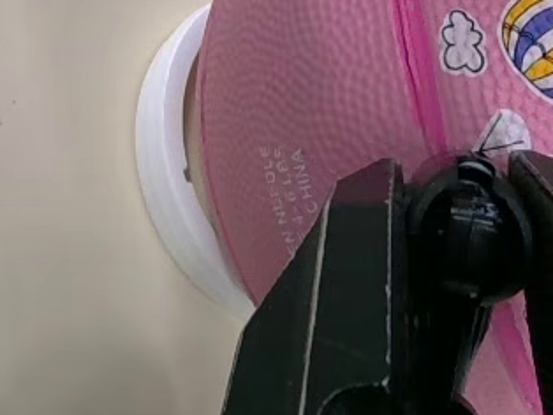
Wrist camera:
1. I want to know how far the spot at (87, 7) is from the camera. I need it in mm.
~242 millimeters.
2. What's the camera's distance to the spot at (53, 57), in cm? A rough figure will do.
~23 centimeters.
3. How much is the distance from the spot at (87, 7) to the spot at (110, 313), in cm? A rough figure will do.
~10 centimeters.
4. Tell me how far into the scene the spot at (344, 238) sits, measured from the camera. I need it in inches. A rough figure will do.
~3 inches.
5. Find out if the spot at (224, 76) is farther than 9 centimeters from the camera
Yes.
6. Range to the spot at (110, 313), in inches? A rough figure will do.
~9 inches.
